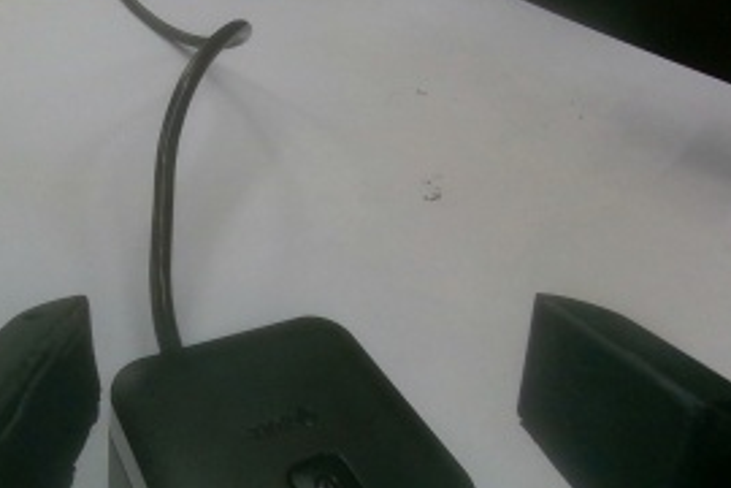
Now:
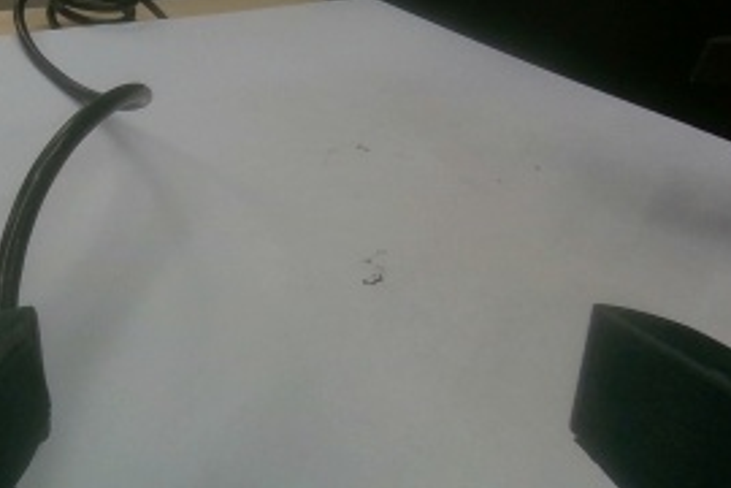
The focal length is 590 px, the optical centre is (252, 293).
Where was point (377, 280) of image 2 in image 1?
[436, 197]
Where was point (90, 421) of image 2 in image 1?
[217, 281]
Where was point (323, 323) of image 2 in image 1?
[392, 227]
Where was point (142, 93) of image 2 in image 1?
[244, 30]
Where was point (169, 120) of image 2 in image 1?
[251, 62]
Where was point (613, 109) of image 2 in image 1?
[656, 67]
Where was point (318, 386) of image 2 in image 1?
[390, 270]
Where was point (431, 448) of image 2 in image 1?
[482, 320]
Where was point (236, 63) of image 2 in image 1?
[305, 15]
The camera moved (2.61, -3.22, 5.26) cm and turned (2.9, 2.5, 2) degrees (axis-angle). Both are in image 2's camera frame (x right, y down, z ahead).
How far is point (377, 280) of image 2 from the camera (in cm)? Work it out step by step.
In image 1: (436, 197)
Lens distortion: small
With the camera's turn undone = (436, 197) rotated by (-2.9, -2.5, -2) degrees = (404, 223)
Parallax in y = 223 - 280 = -57 px
Pixels from centre = 223 - 293 = -70 px
Depth = (focal length * move down - pixels from centre * move ahead) / parallax = (590 * (-3.22) - (-70) * 5.26) / (-57) = (-1899.8 - (-368.2)) / (-57) = -1531.6 / (-57) = 26.9 cm
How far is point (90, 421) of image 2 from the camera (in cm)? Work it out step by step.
In image 1: (217, 281)
Lens distortion: small
With the camera's turn undone = (217, 281) rotated by (-2.9, -2.5, -2) degrees = (191, 313)
Parallax in y = 313 - 421 = -108 px
Pixels from centre = 313 - 293 = 20 px
Depth = (focal length * move down - pixels from centre * move ahead) / parallax = (590 * (-3.22) - 20 * 5.26) / (-108) = (-1899.8 - 105.2) / (-108) = -2005 / (-108) = 18.6 cm
